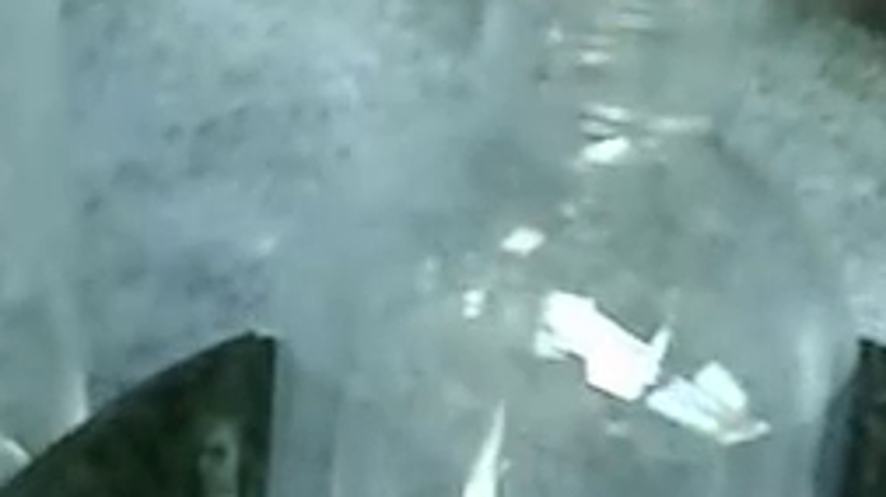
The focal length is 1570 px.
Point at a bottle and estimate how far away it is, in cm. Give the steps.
Location: (565, 337)
Edges: (283, 401), (810, 448)
Size in pixels = sqrt((810 - 283)**2 + (448 - 401)**2) = 529 px
True size ~ 4.1 cm
Depth = focal length * true size / size in pixels = 1570 * 4.1 / 529 = 12.2 cm
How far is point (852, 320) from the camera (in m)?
0.130
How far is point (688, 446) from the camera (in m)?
0.120
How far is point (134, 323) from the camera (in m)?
0.134
